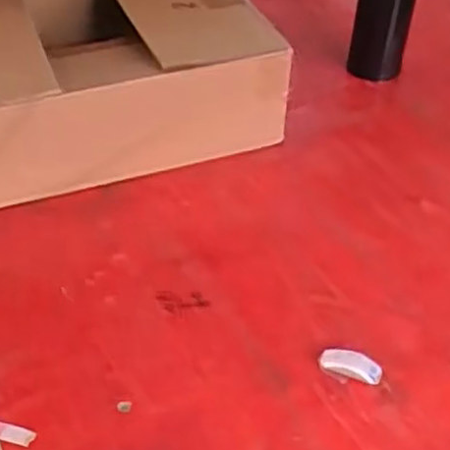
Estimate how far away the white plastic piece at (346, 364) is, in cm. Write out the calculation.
Endpoints: (319, 354), (383, 375)
Physical span: about 5.0 cm
Apparent span = sqrt((383 - 319)^2 + (375 - 354)^2) = 67 px
Focal length: about 720 px
Distance from the camera = focal length * physical span / apparent span = 720 * 5.0 / 67 = 53.7 cm
